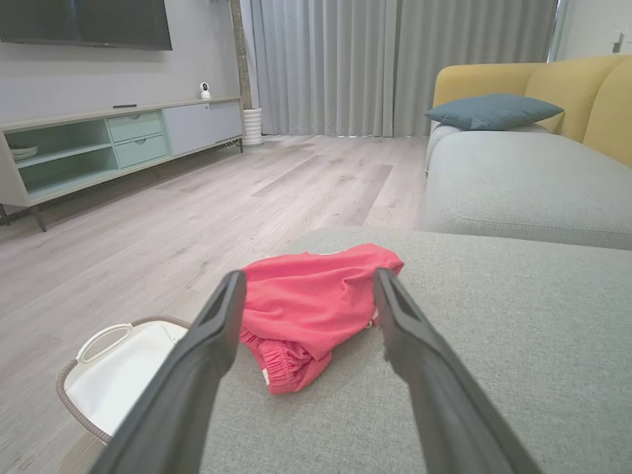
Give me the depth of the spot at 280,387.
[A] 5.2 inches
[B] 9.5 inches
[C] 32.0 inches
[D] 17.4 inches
B
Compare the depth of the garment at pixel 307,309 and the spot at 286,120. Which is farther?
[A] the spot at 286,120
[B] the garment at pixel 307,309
A
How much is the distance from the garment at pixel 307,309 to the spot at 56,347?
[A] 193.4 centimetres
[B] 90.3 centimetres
B
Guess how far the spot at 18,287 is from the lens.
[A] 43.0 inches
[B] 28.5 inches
A
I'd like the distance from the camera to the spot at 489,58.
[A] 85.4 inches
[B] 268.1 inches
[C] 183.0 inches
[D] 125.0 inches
D
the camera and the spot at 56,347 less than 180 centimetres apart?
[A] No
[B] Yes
B
